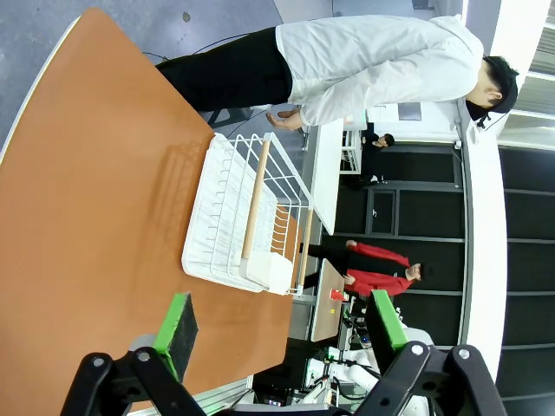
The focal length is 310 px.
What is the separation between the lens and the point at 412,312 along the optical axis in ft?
9.322

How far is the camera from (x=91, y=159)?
14.85 inches

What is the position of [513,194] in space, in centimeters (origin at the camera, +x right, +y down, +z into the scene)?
(256.6, -19.6, 273.0)

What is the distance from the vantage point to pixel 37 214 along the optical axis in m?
0.299

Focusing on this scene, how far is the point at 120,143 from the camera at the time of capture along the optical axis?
429mm

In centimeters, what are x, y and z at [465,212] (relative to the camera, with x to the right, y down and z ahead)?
(202.3, 0.1, 297.3)

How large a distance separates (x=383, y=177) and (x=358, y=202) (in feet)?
1.375

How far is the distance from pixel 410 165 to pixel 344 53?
2.935 metres

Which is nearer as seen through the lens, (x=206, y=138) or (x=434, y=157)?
(x=206, y=138)

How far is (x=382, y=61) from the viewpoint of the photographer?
0.736 metres

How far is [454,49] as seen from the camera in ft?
2.160

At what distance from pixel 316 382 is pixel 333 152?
1396mm

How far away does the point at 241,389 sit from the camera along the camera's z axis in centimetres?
100.0

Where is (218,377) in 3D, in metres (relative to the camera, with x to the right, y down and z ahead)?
(-0.146, 0.414, 0.707)

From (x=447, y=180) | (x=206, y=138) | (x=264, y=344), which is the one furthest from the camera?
(x=447, y=180)

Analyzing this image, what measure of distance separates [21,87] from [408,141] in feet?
11.943

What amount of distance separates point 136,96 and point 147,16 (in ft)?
4.094

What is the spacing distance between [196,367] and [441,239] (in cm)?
302.5

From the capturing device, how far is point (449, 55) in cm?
66.1

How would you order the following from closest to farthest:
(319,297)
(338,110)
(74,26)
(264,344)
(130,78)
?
(74,26)
(130,78)
(338,110)
(264,344)
(319,297)

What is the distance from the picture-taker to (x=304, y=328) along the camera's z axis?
1927 mm

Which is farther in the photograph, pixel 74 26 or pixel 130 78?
pixel 130 78

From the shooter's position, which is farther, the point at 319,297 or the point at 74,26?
the point at 319,297
